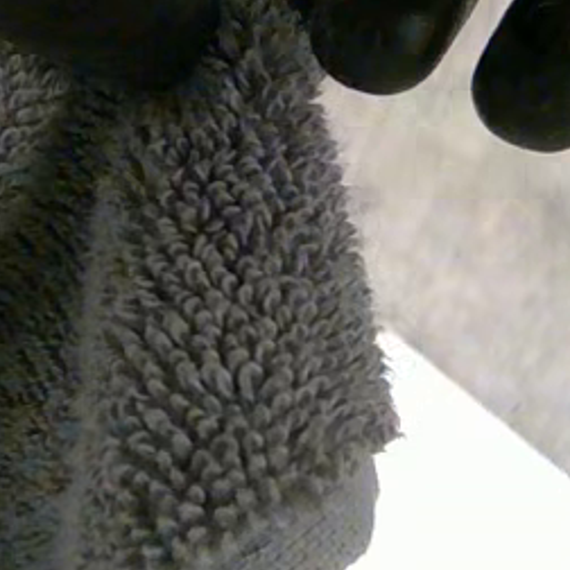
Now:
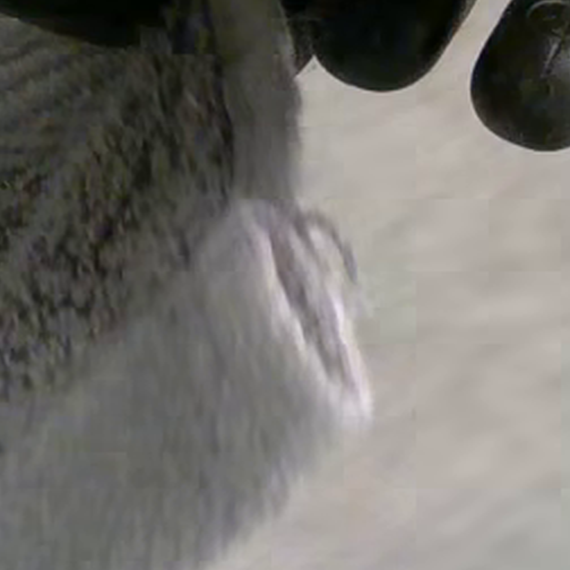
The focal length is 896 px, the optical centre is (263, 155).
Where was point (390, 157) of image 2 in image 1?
out of view
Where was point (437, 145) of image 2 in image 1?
out of view
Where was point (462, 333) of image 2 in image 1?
out of view
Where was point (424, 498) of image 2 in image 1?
out of view
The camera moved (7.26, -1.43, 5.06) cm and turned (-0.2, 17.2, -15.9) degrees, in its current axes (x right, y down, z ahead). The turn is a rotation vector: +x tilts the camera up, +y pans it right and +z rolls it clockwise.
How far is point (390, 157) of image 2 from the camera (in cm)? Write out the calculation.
In image 1: out of view, so can't triangulate
Estimated depth ≈ 56.6 cm
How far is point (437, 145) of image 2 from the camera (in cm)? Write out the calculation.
In image 1: out of view, so can't triangulate
Estimated depth ≈ 56.0 cm
